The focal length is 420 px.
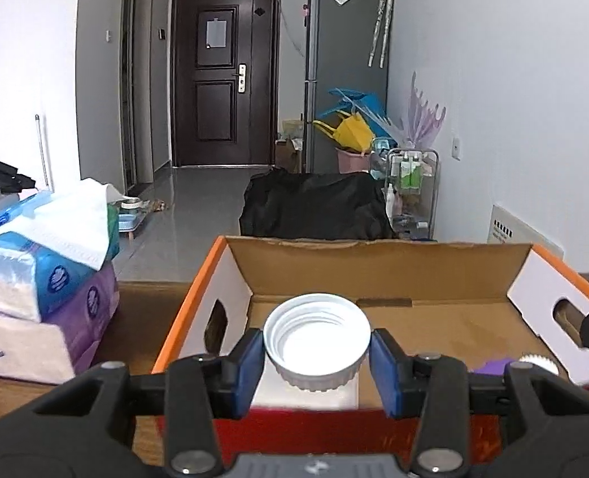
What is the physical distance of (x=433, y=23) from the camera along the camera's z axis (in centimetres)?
188.4

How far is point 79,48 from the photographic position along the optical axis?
2.21m

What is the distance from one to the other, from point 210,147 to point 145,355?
4.48m

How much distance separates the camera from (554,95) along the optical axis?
98.9cm

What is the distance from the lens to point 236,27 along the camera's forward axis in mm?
4164

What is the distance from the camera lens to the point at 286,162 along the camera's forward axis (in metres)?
4.23

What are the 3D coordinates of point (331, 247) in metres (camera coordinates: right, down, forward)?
(0.036, 0.008, 0.411)

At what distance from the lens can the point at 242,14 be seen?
13.508ft

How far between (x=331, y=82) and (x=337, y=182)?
5.196 ft

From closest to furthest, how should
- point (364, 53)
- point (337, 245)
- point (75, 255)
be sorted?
1. point (75, 255)
2. point (337, 245)
3. point (364, 53)

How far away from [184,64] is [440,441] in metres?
4.79

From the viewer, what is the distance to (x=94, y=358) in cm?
33.0

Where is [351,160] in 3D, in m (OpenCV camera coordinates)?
(0.338, -0.469, 2.481)

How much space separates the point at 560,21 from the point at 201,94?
4.03 metres

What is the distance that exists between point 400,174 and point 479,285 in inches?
56.84

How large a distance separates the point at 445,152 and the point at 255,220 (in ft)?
3.27

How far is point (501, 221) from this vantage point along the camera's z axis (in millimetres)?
1333

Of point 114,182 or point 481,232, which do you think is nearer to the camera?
point 481,232

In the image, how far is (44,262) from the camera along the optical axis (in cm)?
26.2

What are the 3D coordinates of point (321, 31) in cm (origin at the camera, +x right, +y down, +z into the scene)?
(17.1, -141.6, 264.5)

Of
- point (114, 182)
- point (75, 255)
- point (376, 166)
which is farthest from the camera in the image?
point (114, 182)

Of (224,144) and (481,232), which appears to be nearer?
(481,232)

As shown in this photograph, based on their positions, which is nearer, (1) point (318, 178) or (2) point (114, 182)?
(1) point (318, 178)
